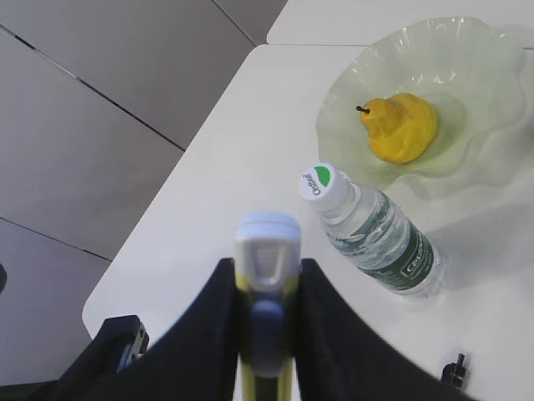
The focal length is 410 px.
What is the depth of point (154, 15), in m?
1.122
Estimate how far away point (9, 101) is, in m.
0.966
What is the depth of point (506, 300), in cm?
33.8
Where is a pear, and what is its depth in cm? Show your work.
Position in the image: (400, 126)
Endpoints: (369, 135), (437, 121)
Size in the image = sqrt((437 - 369)**2 + (135 - 121)**2) = 69 px
Physical size ~ 7.2 cm
Depth = focal length * physical size / size in the image = 410 * 7.2 / 69 = 42.8 cm
